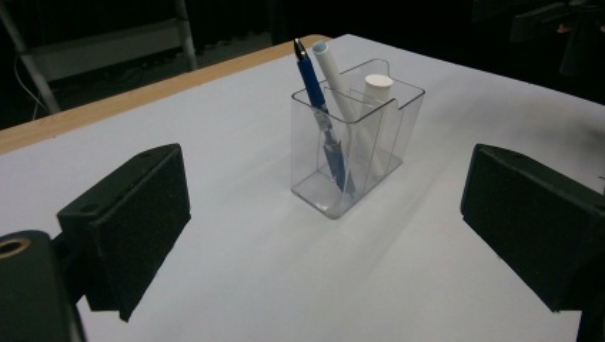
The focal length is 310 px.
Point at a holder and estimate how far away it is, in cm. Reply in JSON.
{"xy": [338, 170], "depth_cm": 24.8}
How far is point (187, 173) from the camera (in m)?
0.326
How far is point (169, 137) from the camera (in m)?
0.374
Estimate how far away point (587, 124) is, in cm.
42.9
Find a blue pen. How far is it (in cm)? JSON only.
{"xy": [333, 150], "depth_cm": 23.9}
